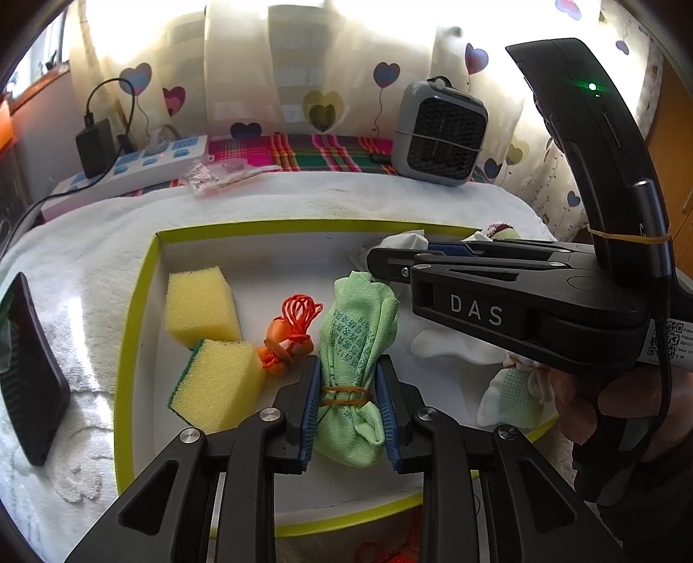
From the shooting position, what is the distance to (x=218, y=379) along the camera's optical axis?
88 millimetres

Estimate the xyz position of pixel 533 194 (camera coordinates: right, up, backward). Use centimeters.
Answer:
(58.1, 30.9, -63.5)

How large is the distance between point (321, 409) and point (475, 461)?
0.06 m

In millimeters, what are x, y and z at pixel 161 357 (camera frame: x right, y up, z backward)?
(-97, -34, -114)

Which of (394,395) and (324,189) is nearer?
(394,395)

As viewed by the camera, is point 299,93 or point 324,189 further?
point 299,93

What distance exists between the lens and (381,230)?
16.8cm

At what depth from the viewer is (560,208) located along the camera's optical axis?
58.3cm

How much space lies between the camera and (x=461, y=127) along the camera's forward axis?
252 mm

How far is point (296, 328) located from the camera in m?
0.12

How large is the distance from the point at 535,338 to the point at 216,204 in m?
0.23

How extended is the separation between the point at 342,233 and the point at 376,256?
0.086 feet

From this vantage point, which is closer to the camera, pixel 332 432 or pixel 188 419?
pixel 188 419

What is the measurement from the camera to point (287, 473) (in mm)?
64

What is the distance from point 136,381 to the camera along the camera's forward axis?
0.09m

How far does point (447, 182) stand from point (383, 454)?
1.046ft

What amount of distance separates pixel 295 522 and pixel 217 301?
0.11 m

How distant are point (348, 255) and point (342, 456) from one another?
120 mm

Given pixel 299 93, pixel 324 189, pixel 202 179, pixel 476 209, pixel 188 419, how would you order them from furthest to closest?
pixel 299 93
pixel 476 209
pixel 324 189
pixel 202 179
pixel 188 419

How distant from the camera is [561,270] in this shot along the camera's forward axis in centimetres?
7.1

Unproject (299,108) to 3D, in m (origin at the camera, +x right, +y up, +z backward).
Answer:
(-0.069, 0.274, -0.322)

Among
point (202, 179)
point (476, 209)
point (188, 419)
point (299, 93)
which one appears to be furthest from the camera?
point (299, 93)

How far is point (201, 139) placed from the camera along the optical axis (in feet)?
0.85
